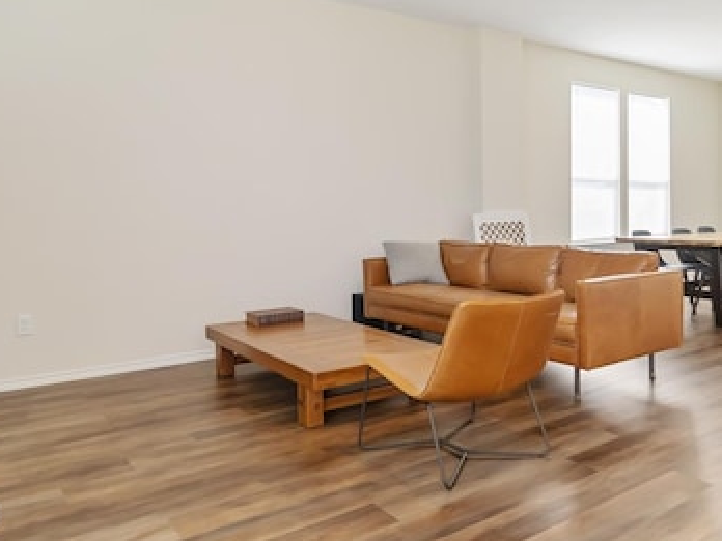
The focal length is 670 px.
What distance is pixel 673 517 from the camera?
233 centimetres

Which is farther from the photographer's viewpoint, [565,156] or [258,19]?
[565,156]

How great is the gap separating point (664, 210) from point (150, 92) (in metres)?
6.66

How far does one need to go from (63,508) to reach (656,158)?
7954 mm

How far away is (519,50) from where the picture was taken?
6.65 m

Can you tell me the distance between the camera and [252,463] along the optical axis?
3.07 metres

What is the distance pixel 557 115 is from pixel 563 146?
1.18 ft

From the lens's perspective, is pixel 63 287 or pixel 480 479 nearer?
pixel 480 479

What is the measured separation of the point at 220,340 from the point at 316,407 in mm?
1223

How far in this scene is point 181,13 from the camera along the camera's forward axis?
4.92 meters

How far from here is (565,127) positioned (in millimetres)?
7283

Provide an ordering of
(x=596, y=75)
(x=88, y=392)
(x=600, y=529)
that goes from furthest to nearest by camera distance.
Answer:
(x=596, y=75)
(x=88, y=392)
(x=600, y=529)

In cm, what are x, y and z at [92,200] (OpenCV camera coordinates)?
(-178, -49, 470)

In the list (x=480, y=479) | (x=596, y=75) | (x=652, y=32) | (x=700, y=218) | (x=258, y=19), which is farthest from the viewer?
(x=700, y=218)

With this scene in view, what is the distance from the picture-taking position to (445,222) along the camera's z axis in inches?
251

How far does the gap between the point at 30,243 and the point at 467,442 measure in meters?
3.09

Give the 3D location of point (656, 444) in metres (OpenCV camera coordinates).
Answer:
(1.38, 0.81, 3.02)

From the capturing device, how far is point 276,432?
3453mm

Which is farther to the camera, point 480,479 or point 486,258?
point 486,258

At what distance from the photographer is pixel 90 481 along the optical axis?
296 centimetres

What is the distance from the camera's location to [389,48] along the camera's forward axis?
5.94 metres

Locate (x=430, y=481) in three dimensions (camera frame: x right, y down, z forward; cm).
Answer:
(29, 85, 276)

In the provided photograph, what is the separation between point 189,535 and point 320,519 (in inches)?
17.4
